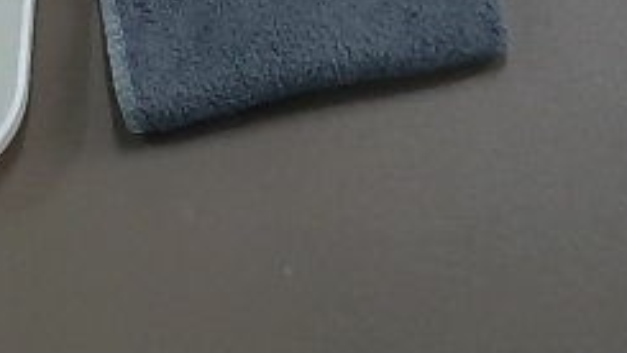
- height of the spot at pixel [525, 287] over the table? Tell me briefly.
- It's 0.0 centimeters up.
